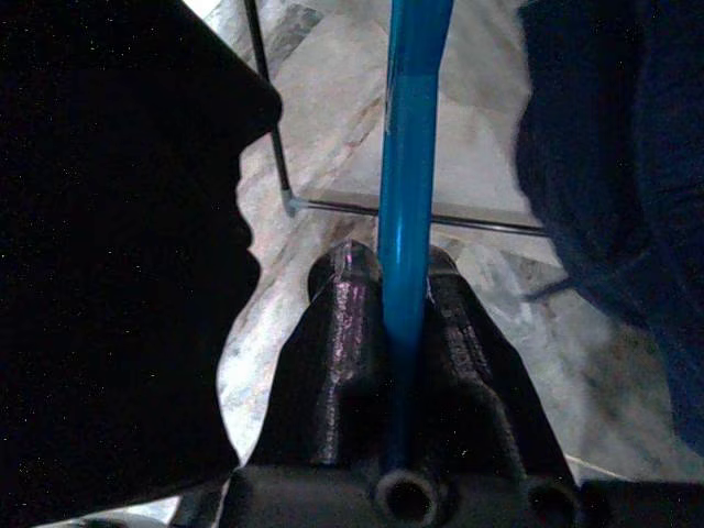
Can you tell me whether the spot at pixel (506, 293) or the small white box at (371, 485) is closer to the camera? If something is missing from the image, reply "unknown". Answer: unknown
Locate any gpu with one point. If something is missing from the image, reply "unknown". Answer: unknown
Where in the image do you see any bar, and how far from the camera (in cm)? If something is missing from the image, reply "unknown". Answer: (413, 133), 6.7 centimeters
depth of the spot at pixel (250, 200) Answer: It's roughly 88.1 centimeters from the lens.
